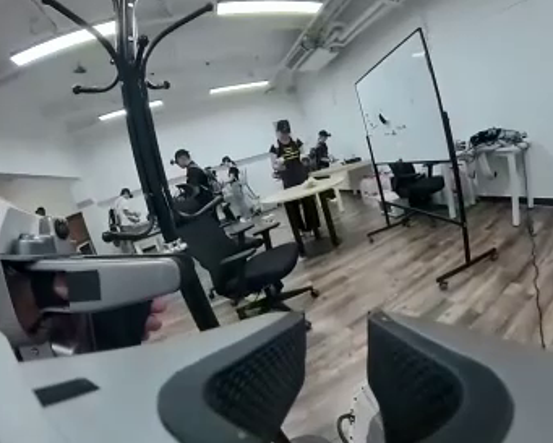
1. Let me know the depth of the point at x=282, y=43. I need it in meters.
3.959 m
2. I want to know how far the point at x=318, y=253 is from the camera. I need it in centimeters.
274.1 cm
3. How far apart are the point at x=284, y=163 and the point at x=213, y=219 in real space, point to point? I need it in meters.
1.442 m
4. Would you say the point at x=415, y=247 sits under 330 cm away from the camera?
Yes
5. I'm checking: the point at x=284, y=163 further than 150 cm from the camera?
Yes
